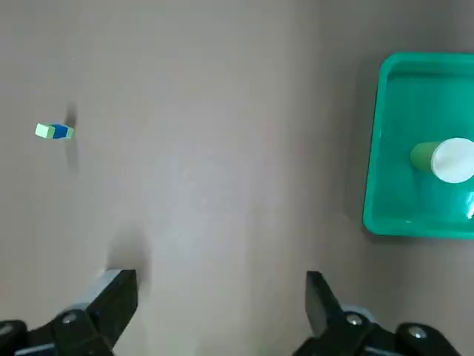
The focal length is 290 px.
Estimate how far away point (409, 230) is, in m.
0.520
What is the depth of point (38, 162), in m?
0.589
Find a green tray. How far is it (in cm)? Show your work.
Location: (425, 92)
Edge pixels: (418, 235), (422, 53)
Apparent span = sqrt((422 - 418)^2 + (235 - 53)^2) = 182 px
Actual span: about 31.7 cm
Distance from the camera = focal length * actual span / apparent span = 290 * 31.7 / 182 = 50.5 cm
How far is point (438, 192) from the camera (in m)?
0.533
